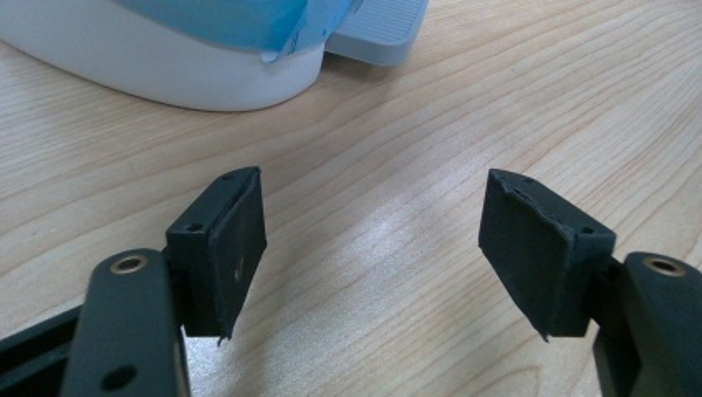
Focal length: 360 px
Q: How far off is the spot at (179, 139) from the spot at (386, 237)? Use centimeters. Format: JSON
A: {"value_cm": 9.1}
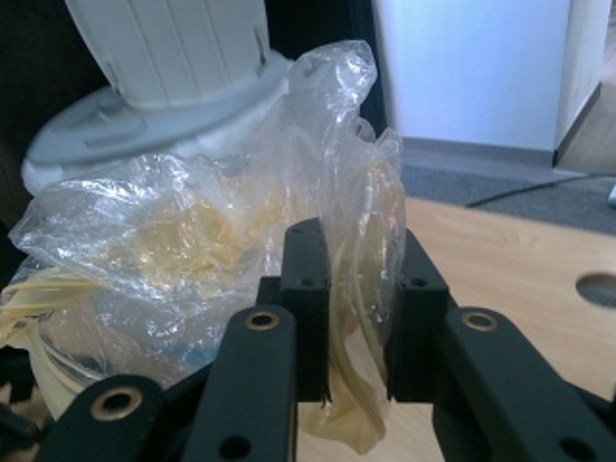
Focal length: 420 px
Q: How far off is the spot at (570, 305) from the spot at (262, 91)? Use centimeters. Format: JSON
A: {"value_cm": 33.5}
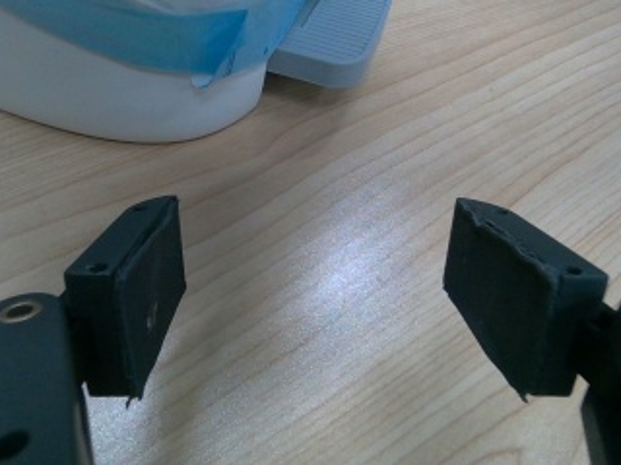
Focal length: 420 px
Q: How far off is the spot at (202, 146) from the spot at (32, 140)? Use centimeters. Format: JSON
A: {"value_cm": 6.0}
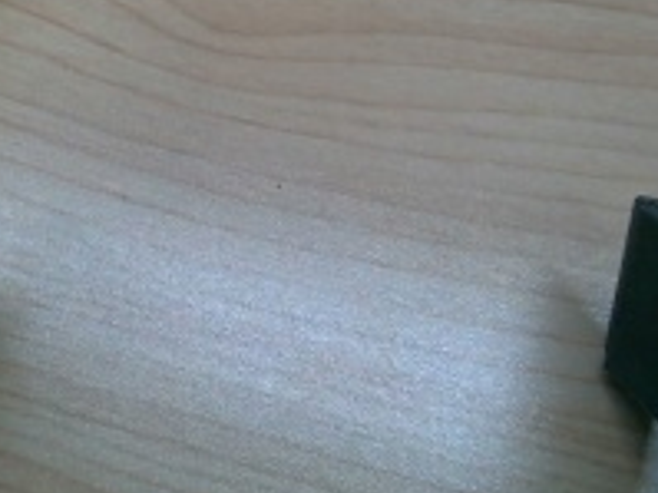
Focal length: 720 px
Q: How far off is the spot at (428, 236) from the spot at (41, 425)? Use centimeters. Format: JSON
A: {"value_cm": 6.2}
